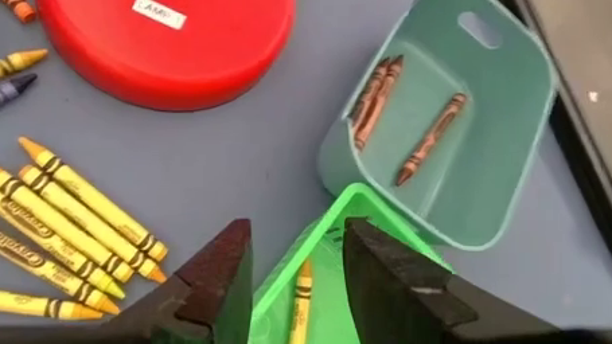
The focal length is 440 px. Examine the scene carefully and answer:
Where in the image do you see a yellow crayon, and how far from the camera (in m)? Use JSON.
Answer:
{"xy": [296, 332], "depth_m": 0.234}

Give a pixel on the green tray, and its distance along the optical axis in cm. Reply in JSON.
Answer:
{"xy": [332, 265], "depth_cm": 26.1}

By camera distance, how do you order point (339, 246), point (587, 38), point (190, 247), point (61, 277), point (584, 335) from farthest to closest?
point (587, 38) → point (339, 246) → point (190, 247) → point (61, 277) → point (584, 335)

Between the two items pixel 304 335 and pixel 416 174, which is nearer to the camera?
pixel 304 335

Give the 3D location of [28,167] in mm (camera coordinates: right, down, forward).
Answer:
(-134, -2, 198)

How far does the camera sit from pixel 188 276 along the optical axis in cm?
7.3

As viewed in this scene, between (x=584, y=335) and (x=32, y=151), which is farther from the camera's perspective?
(x=32, y=151)

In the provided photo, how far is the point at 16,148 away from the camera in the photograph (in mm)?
203

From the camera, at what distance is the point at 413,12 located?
0.292 m

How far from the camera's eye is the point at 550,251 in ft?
1.111

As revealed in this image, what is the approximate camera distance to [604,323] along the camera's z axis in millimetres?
340

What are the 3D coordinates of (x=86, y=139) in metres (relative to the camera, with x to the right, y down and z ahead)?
(-0.115, -0.017, 0.219)

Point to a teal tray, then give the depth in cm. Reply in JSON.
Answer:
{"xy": [460, 105], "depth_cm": 32.2}

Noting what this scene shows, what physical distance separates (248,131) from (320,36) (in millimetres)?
89

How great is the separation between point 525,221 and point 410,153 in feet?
0.351

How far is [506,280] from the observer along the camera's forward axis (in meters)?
0.315

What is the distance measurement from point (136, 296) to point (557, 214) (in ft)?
1.015

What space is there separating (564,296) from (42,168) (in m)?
0.351

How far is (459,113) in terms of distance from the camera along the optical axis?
326 millimetres

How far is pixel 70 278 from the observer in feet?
0.641
